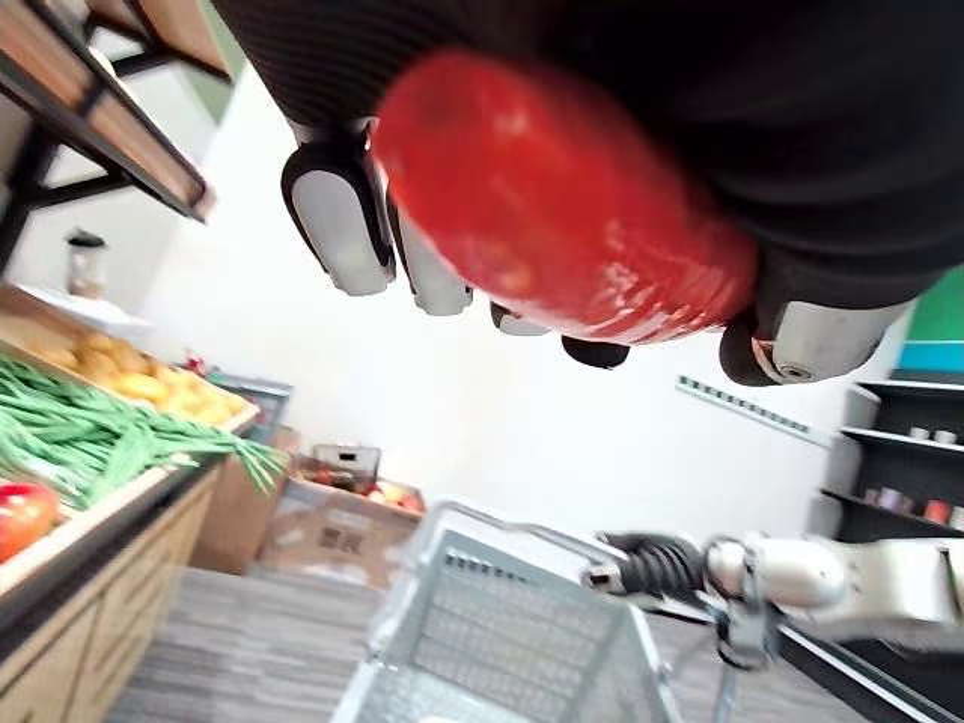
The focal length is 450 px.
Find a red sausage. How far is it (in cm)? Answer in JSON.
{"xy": [565, 204], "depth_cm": 5.5}
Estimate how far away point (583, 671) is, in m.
0.607
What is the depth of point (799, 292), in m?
0.071
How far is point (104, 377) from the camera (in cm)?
86.9
